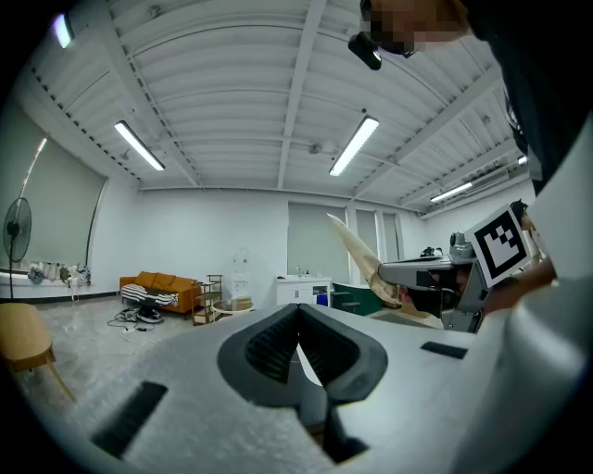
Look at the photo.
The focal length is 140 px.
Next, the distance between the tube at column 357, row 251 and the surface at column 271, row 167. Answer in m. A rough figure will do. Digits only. 2.9
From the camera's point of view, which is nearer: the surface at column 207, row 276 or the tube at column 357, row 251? tube at column 357, row 251
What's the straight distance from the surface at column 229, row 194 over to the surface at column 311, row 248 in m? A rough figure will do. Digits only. 2.4
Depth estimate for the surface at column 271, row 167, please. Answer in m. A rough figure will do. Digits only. 2.7
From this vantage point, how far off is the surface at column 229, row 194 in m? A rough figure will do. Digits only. 3.1
